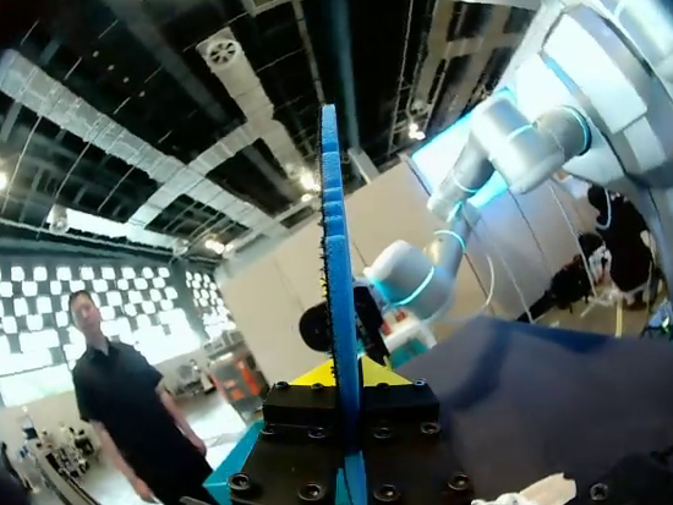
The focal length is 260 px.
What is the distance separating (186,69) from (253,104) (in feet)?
5.13

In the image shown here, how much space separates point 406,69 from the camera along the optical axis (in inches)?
181.76

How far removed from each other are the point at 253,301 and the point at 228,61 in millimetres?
3812

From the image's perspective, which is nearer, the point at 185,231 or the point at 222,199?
the point at 222,199

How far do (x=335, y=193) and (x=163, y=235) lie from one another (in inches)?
308.18

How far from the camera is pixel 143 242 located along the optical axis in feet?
19.20

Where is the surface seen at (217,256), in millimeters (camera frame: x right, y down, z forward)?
(-4082, 106, 8195)

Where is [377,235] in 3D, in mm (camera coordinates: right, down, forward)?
(364, -153, 2284)

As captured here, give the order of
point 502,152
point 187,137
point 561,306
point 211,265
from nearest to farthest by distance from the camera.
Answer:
1. point 502,152
2. point 561,306
3. point 187,137
4. point 211,265

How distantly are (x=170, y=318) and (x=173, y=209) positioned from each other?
11.292ft

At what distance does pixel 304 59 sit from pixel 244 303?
171.82 inches

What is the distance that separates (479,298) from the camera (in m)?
2.02

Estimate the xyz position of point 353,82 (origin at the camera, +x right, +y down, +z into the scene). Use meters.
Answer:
(0.293, -3.570, 4.578)

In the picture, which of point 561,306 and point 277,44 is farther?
point 277,44

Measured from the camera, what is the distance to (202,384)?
643.9cm

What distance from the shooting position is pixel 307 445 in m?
0.06

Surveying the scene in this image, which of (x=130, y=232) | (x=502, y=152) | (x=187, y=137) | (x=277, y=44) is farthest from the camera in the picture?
(x=130, y=232)

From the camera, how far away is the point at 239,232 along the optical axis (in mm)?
7892

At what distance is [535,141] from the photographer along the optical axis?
1.029 ft

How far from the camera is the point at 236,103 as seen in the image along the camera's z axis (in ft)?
13.36

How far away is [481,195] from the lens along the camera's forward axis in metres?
1.68

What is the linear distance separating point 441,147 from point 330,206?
2.09m

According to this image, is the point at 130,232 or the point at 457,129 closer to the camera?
the point at 457,129
